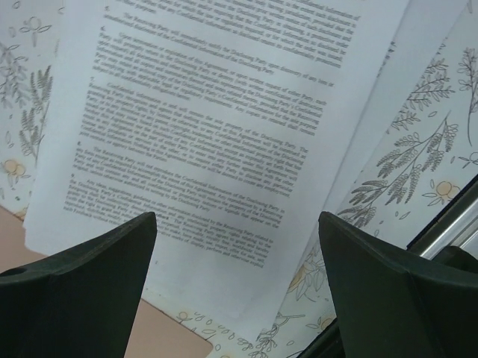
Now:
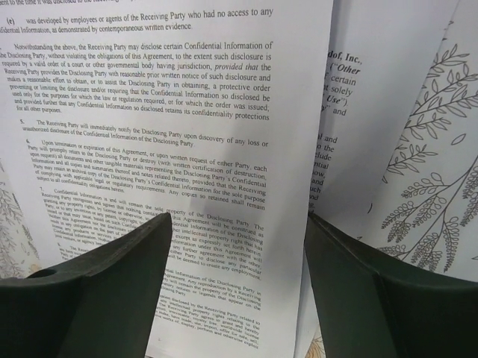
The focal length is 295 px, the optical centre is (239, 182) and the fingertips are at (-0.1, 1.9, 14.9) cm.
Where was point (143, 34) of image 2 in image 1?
out of view
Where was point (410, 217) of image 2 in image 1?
[395, 160]
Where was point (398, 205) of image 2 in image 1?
[390, 150]
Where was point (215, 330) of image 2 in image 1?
[225, 251]
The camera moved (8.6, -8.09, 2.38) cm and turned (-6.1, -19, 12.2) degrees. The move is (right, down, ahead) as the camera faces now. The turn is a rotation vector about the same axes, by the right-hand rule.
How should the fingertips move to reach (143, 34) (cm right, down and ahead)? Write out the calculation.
Match in image 1: out of view, so can't triangulate
Depth by eye ≈ 13.6 cm
Right of the camera = (x - centre x) · depth / focal length = (143 - 239) · 13.6 / 295 = -4.4 cm
Down from the camera = (y - centre y) · depth / focal length = (34 - 182) · 13.6 / 295 = -6.8 cm
Offset = (right, down, depth) - fingertips = (-4.4, -6.8, 13.6) - (-0.1, 1.9, 14.9) = (-4.3, -8.7, -1.3) cm
Between the fingers? no
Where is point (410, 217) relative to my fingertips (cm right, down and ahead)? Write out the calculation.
Match in image 1: (395, 160)
Lens distortion: small
With the camera's turn undone = (395, 160) rotated by (6.1, 19, -12.2) degrees = (543, 61)
Disparity in y = 61 - 217 = -156 px
Pixels from centre = 61 - 182 = -121 px
Depth = (focal length · move down - pixels from centre · move ahead) / disparity = (295 · (-8.09) - (-121) · 2.38) / (-156) = (-2386.55 - (-287.98)) / (-156) = -2098.57 / (-156) = 13.5 cm
Right of the camera = (x - centre x) · depth / focal length = (410 - 239) · 13.5 / 295 = 7.8 cm
Down from the camera = (y - centre y) · depth / focal length = (217 - 182) · 13.5 / 295 = 1.6 cm
Offset = (right, down, depth) - fingertips = (7.8, 1.6, 13.5) - (-0.1, 1.9, 14.9) = (7.9, -0.3, -1.4) cm
Between the fingers? no
